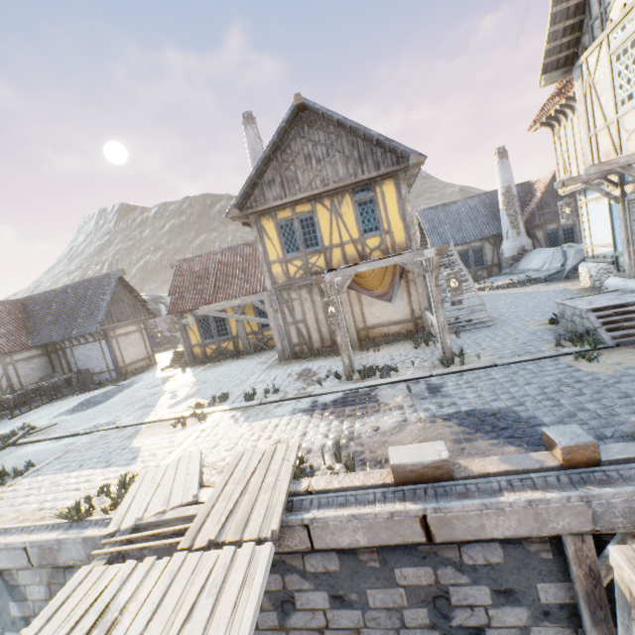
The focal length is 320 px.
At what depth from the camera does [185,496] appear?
482 cm

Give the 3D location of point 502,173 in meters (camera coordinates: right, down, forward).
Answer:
(11.36, -8.86, 19.48)

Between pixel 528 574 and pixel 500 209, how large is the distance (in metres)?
21.2

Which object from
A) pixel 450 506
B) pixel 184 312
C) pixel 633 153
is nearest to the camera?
pixel 450 506

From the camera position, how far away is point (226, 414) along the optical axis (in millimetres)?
8508

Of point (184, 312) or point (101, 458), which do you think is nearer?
point (101, 458)

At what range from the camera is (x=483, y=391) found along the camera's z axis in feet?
20.8

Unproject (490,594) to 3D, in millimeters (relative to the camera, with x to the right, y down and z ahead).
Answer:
(2067, 3311, 3791)

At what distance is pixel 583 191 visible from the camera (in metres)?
12.5

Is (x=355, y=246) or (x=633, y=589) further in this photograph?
(x=355, y=246)

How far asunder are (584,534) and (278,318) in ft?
34.7

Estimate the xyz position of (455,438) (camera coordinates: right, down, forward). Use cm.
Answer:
(219, 191, 503)

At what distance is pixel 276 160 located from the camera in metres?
11.5

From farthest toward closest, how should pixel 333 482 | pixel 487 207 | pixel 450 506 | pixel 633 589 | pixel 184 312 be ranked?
pixel 487 207
pixel 184 312
pixel 333 482
pixel 450 506
pixel 633 589

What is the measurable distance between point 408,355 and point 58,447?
1059 centimetres

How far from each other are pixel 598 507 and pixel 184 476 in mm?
5723

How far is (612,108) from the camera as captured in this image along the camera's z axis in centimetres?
771

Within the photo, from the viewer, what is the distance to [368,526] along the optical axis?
12.6 ft

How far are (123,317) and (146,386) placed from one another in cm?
647

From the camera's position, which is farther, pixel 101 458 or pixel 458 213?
pixel 458 213

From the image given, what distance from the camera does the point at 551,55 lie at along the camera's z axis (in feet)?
29.6

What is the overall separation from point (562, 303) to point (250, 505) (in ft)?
30.3

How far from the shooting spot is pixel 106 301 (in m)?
17.4
